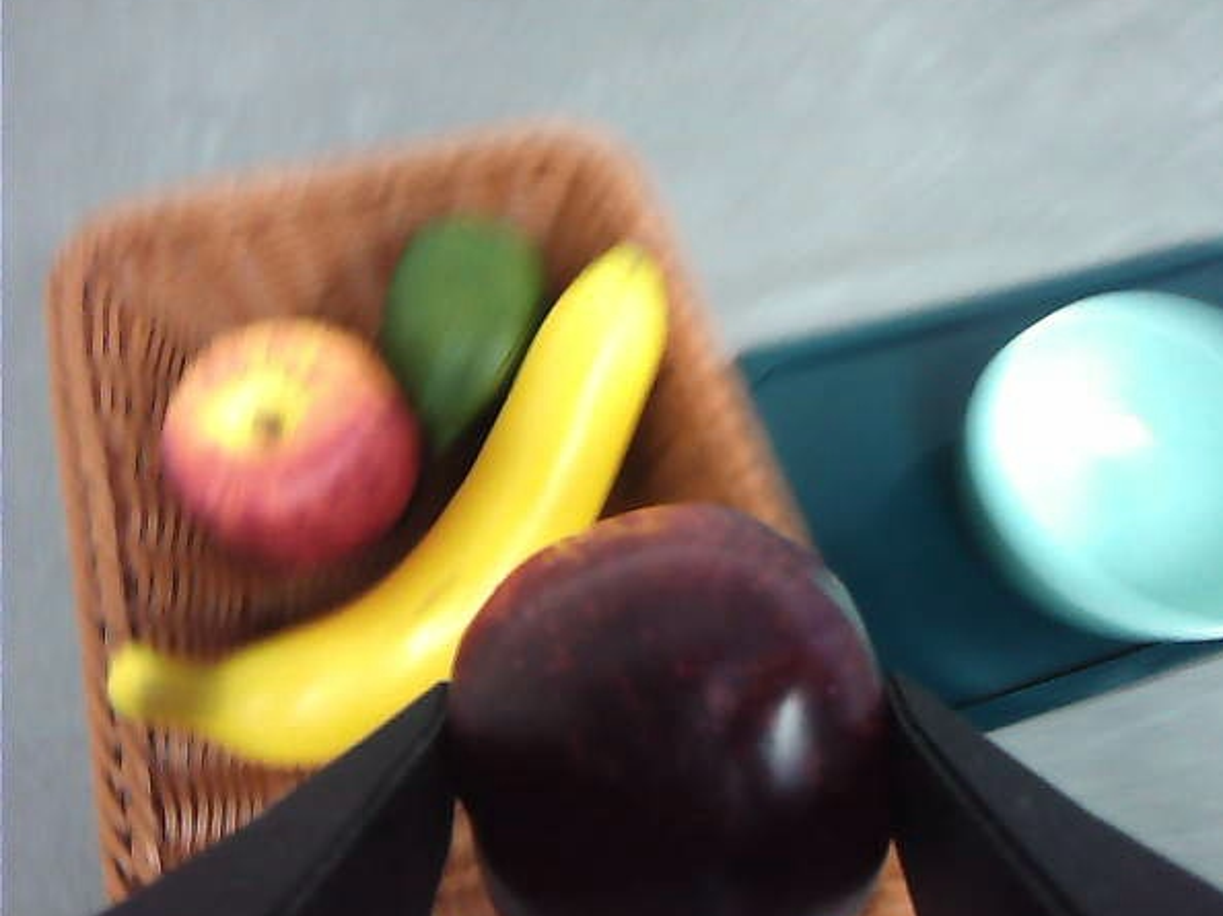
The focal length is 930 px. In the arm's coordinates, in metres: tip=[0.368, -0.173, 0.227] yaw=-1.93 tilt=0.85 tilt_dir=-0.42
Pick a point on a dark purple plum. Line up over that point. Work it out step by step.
Dark purple plum: pixel (670, 737)
Where the gripper would land: (682, 705)
Offset right in the image ~ -0.003 m
Offset up in the image ~ -0.011 m
Image right, in the arm's axes = (cos(yaw), sin(yaw)) = (cos(-1.93), sin(-1.93)) = (-0.352, -0.936)
Image up, in the arm's axes = (-sin(yaw), cos(yaw)) = (0.936, -0.352)
Move = offset right * image right + offset up * image up = -0.003 * (-0.352, -0.936) + (-0.011) * (0.936, -0.352) = (-0.009, 0.007) m
Goal = tip + move = (0.368, -0.173) + (-0.009, 0.007) = (0.359, -0.166) m
Distance to move = sqrt((-0.009)**2 + 0.007**2) = 0.011 m
Lined up to begin with (within 0.02 m)? 0.011 < 0.02, so yes
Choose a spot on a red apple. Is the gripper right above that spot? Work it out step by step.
Red apple: pixel (291, 441)
Where the gripper would land: (682, 705)
Offset right in the image ~ -0.102 m
Offset up in the image ~ 0.103 m
Image right, in the arm's axes = (cos(yaw), sin(yaw)) = (cos(-1.93), sin(-1.93)) = (-0.352, -0.936)
Image up, in the arm's axes = (-sin(yaw), cos(yaw)) = (0.936, -0.352)
Move = offset right * image right + offset up * image up = -0.102 * (-0.352, -0.936) + 0.103 * (0.936, -0.352) = (0.132, 0.059) m
Goal = tip + move = (0.368, -0.173) + (0.132, 0.059) = (0.500, -0.114) m
Distance to move = sqrt(0.132**2 + 0.059**2) = 0.145 m
Lined up (within 0.02 m)? 0.145 >= 0.02, so no
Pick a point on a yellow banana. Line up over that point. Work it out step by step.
Yellow banana: pixel (443, 565)
Where the gripper would land: (682, 705)
Offset right in the image ~ -0.061 m
Offset up in the image ~ 0.077 m
Image right, in the arm's axes = (cos(yaw), sin(yaw)) = (cos(-1.93), sin(-1.93)) = (-0.352, -0.936)
Image up, in the arm's axes = (-sin(yaw), cos(yaw)) = (0.936, -0.352)
Move = offset right * image right + offset up * image up = -0.061 * (-0.352, -0.936) + 0.077 * (0.936, -0.352) = (0.094, 0.030) m
Goal = tip + move = (0.368, -0.173) + (0.094, 0.030) = (0.462, -0.143) m
Distance to move = sqrt(0.094**2 + 0.030**2) = 0.099 m
Lined up to begin with (within 0.02 m)? 0.099 >= 0.02, so no
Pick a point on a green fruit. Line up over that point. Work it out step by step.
Green fruit: pixel (464, 318)
Where the gripper would land: (682, 705)
Offset right in the image ~ -0.060 m
Offset up in the image ~ 0.154 m
Image right, in the arm's axes = (cos(yaw), sin(yaw)) = (cos(-1.93), sin(-1.93)) = (-0.352, -0.936)
Image up, in the arm's axes = (-sin(yaw), cos(yaw)) = (0.936, -0.352)
Move = offset right * image right + offset up * image up = -0.060 * (-0.352, -0.936) + 0.154 * (0.936, -0.352) = (0.165, 0.002) m
Goal = tip + move = (0.368, -0.173) + (0.165, 0.002) = (0.533, -0.171) m
Distance to move = sqrt(0.165**2 + 0.002**2) = 0.165 m
Lined up to begin with (within 0.02 m)? 0.165 >= 0.02, so no
